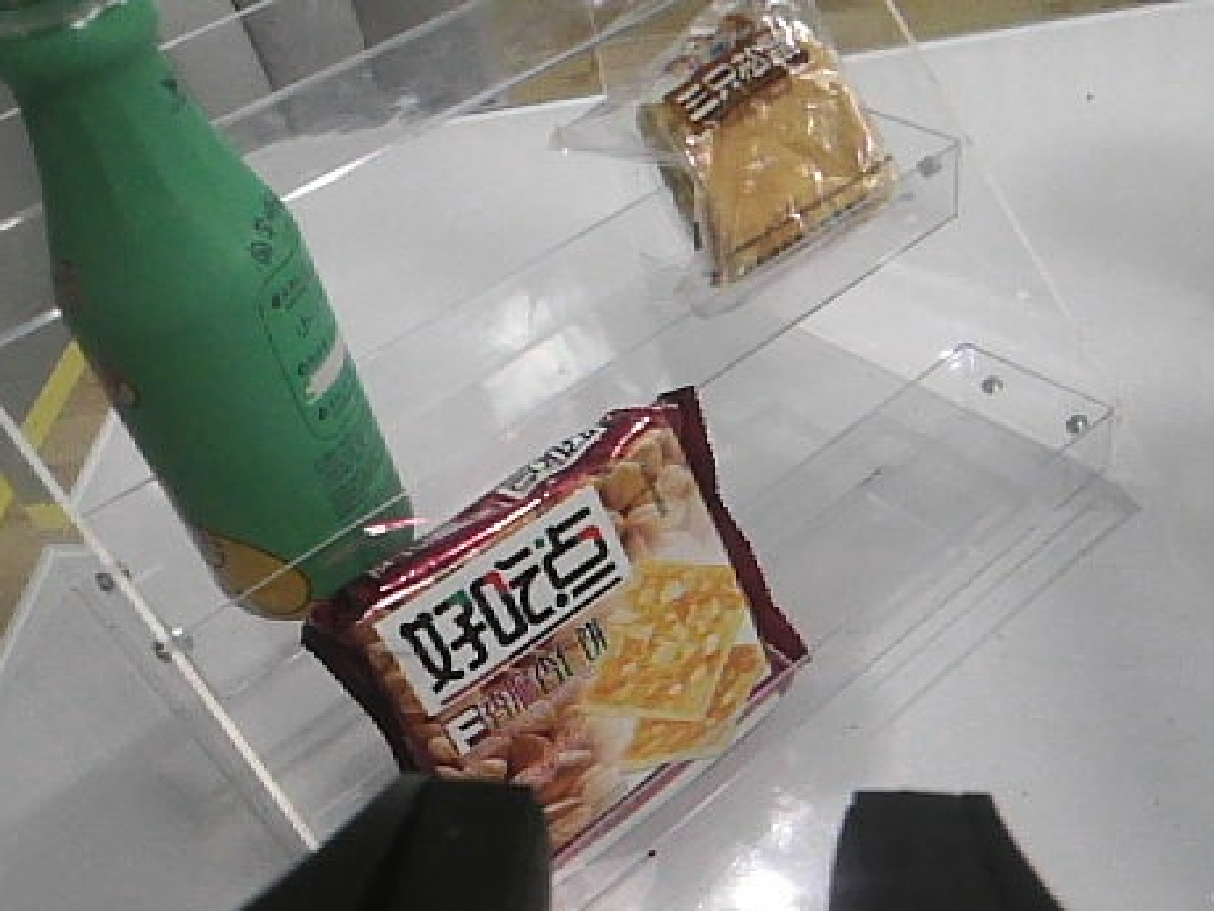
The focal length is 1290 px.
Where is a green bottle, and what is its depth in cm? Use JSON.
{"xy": [186, 283], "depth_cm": 33.2}
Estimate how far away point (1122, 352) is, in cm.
60.4
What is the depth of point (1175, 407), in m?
0.57
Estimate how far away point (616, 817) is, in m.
0.44
